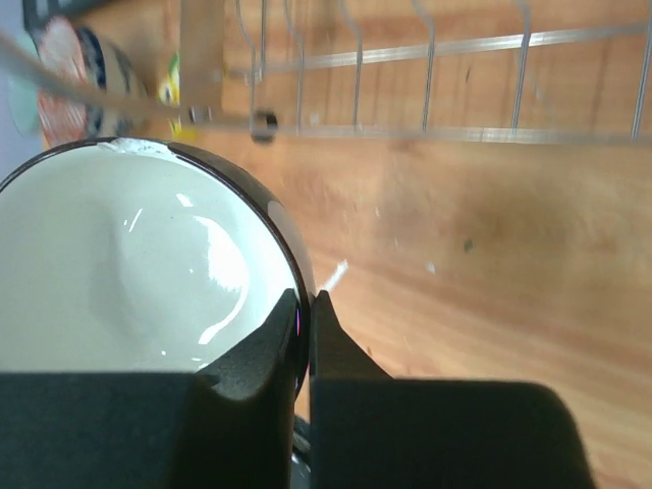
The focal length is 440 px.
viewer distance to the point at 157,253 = 6.7in.
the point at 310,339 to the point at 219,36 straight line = 12.2in.
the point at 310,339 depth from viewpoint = 3.8in.
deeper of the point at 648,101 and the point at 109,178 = The point at 648,101.
